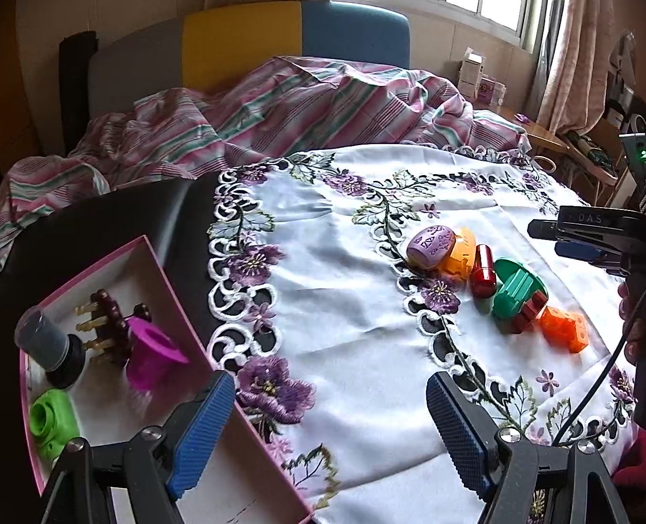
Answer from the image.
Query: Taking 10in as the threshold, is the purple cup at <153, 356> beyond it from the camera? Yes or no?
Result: no
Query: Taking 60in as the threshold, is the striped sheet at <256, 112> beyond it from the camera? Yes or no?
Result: no
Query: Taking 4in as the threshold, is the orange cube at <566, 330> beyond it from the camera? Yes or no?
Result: yes
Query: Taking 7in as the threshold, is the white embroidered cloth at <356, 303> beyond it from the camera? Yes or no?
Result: yes
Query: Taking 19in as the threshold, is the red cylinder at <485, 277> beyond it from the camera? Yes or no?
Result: no
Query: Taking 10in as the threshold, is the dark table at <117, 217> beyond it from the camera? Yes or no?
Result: yes
